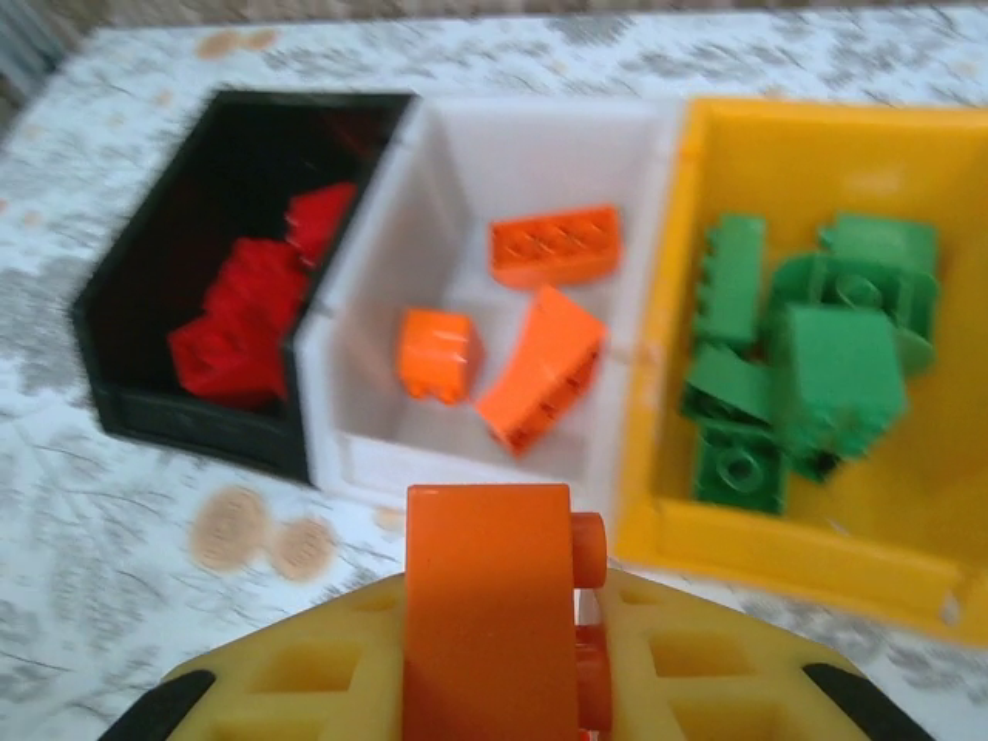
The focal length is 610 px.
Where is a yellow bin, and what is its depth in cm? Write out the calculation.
Position in the image: (911, 513)
Edge pixels: (801, 597), (821, 105)
Size in the image = √((821 - 801)² + (597 - 105)²) = 492 px
Real size ≈ 18.1 cm
Depth = focal length × real size / size in the image = 610 × 18.1 / 492 = 22.4 cm
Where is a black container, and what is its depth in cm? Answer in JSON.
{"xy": [258, 150], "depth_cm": 33.2}
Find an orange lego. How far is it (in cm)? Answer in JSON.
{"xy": [553, 363], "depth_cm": 24.9}
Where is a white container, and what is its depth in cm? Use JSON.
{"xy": [471, 162], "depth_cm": 29.6}
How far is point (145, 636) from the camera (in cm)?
26.4
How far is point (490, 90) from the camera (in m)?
0.393
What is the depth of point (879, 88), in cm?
33.0
